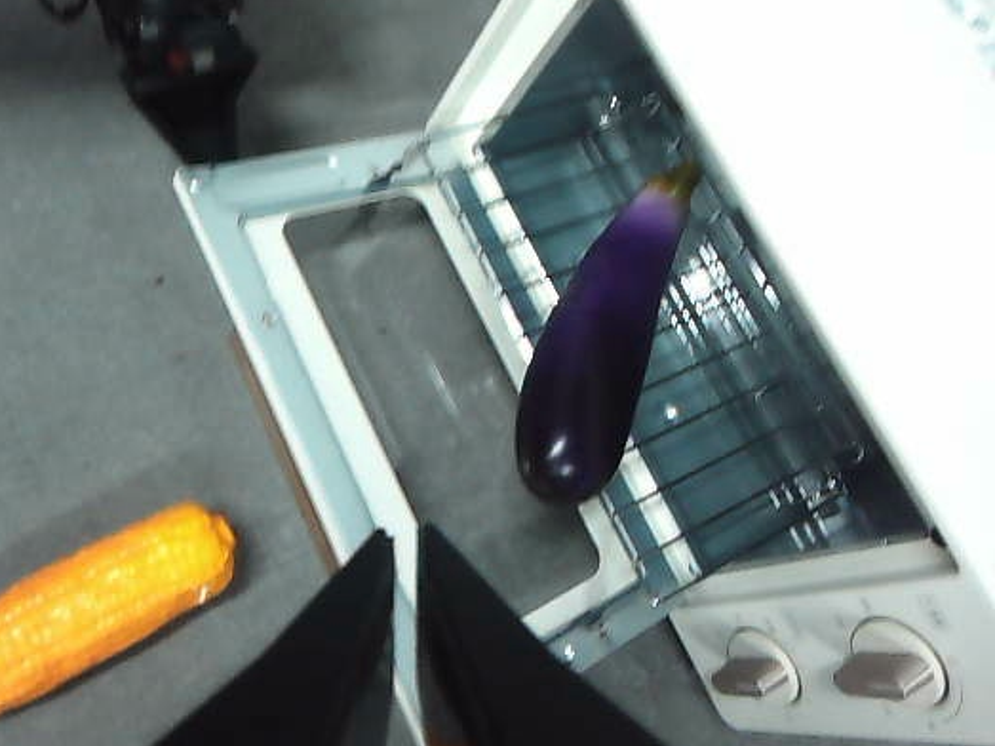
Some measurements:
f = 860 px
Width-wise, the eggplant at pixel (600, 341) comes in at 4.8 centimetres.
